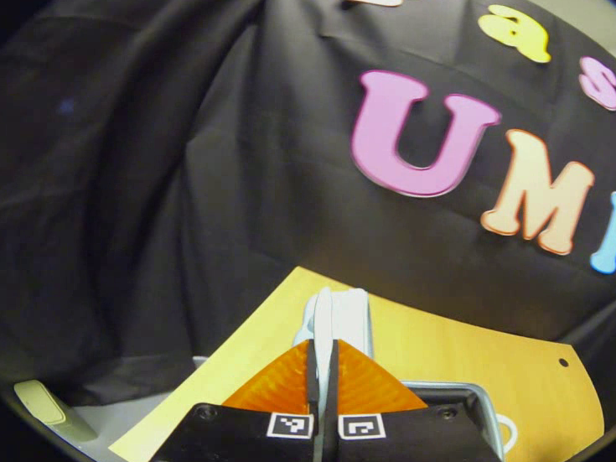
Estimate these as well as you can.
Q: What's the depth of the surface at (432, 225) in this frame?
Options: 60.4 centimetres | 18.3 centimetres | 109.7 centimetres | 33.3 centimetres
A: 60.4 centimetres
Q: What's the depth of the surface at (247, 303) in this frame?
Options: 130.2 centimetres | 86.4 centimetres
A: 86.4 centimetres
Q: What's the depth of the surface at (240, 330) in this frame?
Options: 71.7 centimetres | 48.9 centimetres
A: 48.9 centimetres
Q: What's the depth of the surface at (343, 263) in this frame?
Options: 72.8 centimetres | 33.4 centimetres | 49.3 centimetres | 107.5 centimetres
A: 72.8 centimetres
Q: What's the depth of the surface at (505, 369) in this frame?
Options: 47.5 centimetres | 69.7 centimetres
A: 47.5 centimetres
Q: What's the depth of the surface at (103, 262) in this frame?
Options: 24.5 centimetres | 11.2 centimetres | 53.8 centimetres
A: 53.8 centimetres
